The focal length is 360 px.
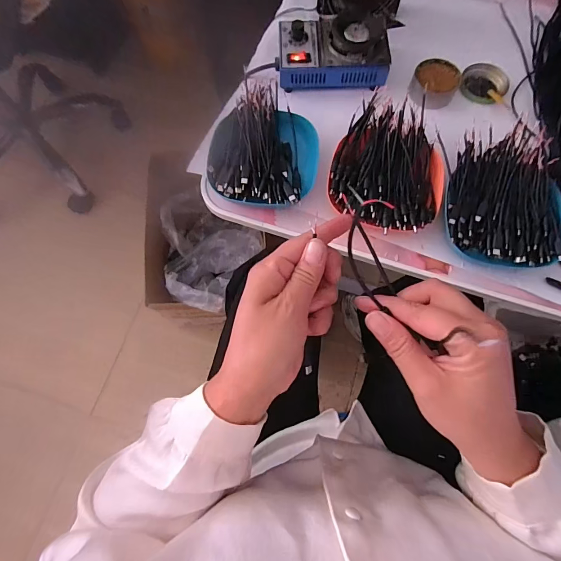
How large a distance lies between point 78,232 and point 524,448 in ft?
4.631

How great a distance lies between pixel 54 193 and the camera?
122.6cm

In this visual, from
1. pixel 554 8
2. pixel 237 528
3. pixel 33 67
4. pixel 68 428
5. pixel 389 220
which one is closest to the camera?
pixel 237 528

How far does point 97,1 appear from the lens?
1.136 meters

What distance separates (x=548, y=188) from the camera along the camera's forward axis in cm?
43.3

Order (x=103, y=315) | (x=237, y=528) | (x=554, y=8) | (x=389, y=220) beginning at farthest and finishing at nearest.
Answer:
(x=103, y=315) > (x=554, y=8) > (x=389, y=220) > (x=237, y=528)

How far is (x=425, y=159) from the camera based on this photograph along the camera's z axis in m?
0.453

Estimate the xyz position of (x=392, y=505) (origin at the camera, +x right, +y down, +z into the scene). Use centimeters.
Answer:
(8.0, 16.2, 25.8)

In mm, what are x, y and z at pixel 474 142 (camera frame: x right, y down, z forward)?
(243, -173, 448)

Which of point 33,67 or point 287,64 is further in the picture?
point 33,67

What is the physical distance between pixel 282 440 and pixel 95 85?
4.664ft

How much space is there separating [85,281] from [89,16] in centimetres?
87.3

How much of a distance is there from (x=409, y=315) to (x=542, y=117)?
430 millimetres

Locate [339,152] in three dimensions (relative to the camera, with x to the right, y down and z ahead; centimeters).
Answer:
(7.4, -16.1, 45.1)

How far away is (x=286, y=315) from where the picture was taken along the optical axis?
0.237 m

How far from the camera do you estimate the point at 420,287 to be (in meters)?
0.261

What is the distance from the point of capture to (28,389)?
3.805ft

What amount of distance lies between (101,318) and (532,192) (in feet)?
4.434

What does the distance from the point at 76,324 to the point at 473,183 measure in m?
1.327

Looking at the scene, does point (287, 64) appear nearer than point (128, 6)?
Yes

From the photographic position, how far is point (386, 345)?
0.247 m

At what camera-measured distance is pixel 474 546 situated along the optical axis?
22.8 centimetres

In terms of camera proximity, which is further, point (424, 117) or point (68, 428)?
point (68, 428)
